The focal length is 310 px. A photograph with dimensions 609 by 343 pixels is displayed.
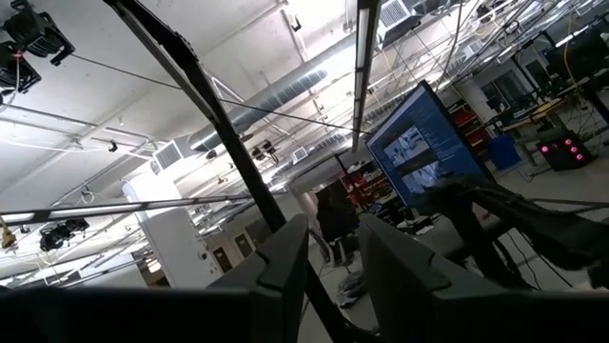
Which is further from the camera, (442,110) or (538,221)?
(442,110)

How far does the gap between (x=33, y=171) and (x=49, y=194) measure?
0.760m

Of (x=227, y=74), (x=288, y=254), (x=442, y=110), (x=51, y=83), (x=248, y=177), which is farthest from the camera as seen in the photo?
(x=227, y=74)

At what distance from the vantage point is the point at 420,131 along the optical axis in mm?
1203

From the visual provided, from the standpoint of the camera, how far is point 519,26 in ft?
18.307

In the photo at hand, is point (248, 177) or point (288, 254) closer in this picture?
point (288, 254)

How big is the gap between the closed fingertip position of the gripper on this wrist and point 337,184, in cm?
577.1

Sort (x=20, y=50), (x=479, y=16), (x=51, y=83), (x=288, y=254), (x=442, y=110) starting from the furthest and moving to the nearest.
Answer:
(x=479, y=16)
(x=51, y=83)
(x=20, y=50)
(x=442, y=110)
(x=288, y=254)

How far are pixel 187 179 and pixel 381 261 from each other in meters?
5.857

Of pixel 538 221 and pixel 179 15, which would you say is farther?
pixel 179 15

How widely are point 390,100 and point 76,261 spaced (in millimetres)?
6552

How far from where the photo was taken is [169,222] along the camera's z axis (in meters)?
4.950

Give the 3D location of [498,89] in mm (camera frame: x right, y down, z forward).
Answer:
(3641, -1584, 5769)

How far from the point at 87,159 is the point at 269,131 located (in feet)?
9.467

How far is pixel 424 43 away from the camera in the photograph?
5646 millimetres

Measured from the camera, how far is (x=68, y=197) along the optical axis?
4.687 metres

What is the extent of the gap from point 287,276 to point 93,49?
344.1cm

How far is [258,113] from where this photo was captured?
460.3 centimetres

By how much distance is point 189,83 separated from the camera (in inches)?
29.70

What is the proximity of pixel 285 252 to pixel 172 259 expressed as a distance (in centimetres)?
527.3

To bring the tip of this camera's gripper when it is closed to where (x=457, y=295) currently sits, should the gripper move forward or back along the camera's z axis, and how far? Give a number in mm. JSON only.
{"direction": "back", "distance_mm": 55}

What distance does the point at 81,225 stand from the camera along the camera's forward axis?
5084 mm

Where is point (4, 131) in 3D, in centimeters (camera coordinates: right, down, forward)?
(-298.4, -41.8, 303.6)

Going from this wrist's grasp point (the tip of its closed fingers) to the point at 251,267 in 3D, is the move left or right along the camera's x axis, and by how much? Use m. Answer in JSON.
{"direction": "left", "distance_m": 0.022}

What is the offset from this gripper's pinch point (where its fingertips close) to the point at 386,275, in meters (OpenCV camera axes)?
(0.011, 0.008, -0.030)

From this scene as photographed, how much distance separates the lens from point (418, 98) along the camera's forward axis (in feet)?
3.642

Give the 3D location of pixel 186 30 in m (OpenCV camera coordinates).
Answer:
(-1.188, -1.427, 3.058)
